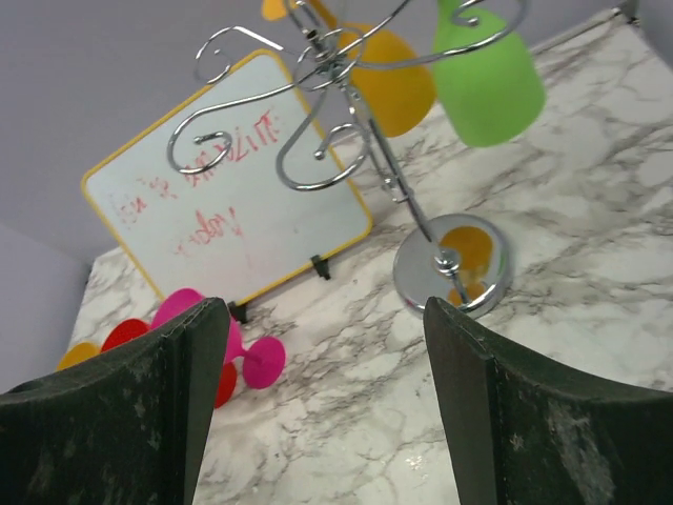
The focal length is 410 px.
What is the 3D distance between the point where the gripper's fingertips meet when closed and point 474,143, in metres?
0.288

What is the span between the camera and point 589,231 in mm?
461

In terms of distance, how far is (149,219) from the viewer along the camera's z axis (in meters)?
0.602

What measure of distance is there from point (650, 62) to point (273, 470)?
0.705m

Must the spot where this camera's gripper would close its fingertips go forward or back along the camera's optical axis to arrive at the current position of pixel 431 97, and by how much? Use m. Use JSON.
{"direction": "forward", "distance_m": 0.255}

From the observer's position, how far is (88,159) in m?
0.732

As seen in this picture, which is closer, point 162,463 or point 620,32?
point 162,463

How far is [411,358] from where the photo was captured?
0.487 m

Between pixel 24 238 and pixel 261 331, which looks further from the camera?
pixel 24 238

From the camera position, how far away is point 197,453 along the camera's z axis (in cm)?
11.7

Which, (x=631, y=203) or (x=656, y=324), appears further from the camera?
(x=631, y=203)

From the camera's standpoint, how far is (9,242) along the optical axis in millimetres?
857

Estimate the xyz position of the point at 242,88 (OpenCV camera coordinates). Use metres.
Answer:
(-0.126, -0.216, 0.532)

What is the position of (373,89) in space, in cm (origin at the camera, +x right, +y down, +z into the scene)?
(3.1, -15.3, 37.9)

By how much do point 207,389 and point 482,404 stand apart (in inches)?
3.21

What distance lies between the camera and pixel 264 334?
24.04 inches

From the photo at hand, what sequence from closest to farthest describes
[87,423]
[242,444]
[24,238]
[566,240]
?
[87,423]
[566,240]
[242,444]
[24,238]

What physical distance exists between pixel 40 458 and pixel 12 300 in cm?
98.2

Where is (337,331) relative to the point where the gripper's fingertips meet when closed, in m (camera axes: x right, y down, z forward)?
(0.002, 0.083, 0.404)

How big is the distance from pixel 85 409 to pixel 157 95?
2.234 ft

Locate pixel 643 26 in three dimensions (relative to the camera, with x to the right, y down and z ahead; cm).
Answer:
(44.3, -33.4, 59.5)

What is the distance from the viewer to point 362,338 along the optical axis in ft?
1.740

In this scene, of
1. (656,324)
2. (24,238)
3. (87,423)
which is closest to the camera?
(87,423)

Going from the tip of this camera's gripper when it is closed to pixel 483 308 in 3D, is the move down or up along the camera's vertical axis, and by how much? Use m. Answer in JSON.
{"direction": "down", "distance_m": 0.041}

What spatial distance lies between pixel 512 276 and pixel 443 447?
0.674ft

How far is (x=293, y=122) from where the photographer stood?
54.0cm

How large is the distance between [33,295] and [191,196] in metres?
0.543
